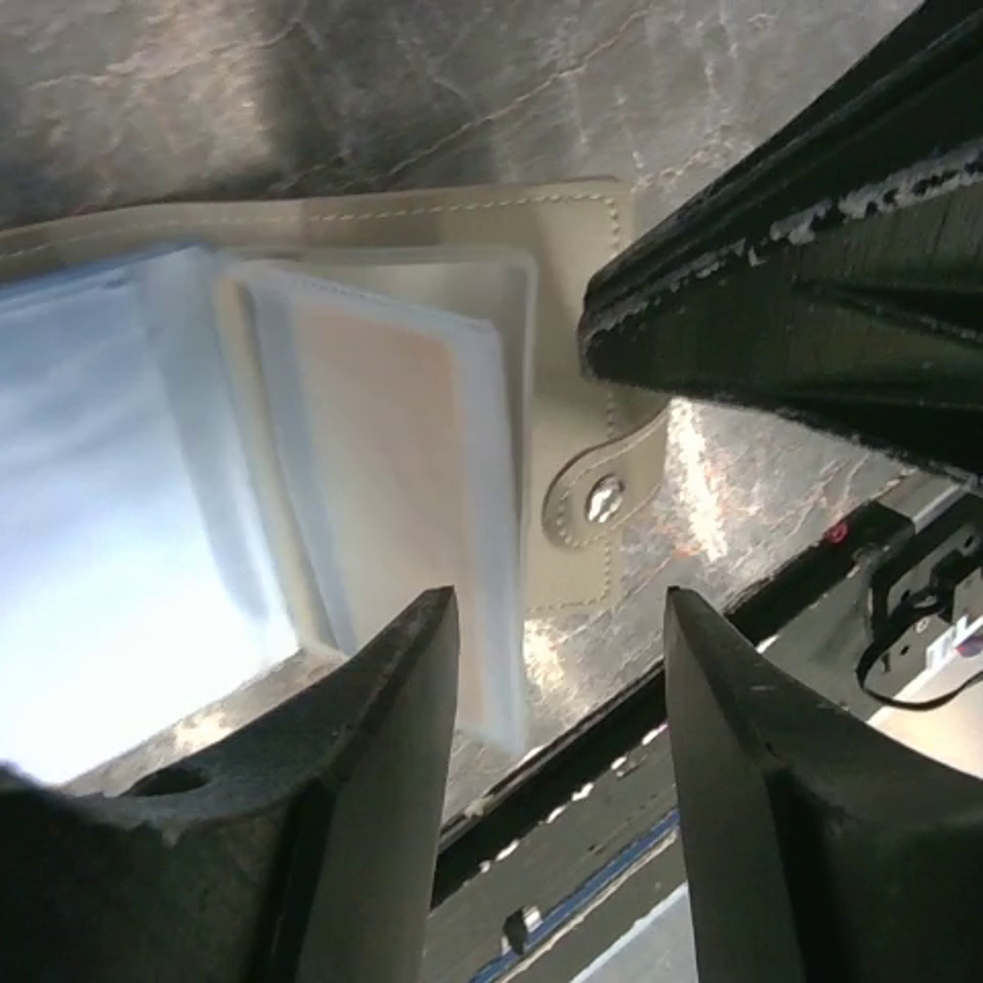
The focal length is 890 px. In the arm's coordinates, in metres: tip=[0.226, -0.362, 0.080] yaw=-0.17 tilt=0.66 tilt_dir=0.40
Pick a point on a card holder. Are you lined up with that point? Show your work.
Card holder: pixel (304, 222)
Going straight down, the gripper lands at: (499, 547)
Error right in the picture ~ -0.014 m
Error up in the picture ~ 0.052 m
Picture right, in the arm's axes = (cos(yaw), sin(yaw)) = (cos(-0.17), sin(-0.17)) = (0.986, -0.169)
Picture up, in the arm's axes = (-sin(yaw), cos(yaw)) = (0.169, 0.986)
Move = error right * picture right + error up * picture up = -0.014 * (0.986, -0.169) + 0.052 * (0.169, 0.986) = (-0.005, 0.054) m
New position = tip + move = (0.226, -0.362) + (-0.005, 0.054) = (0.221, -0.308) m
Length of the move = sqrt((-0.005)**2 + 0.054**2) = 0.054 m
Lined up (within 0.02 m)? 0.054 >= 0.02, so no
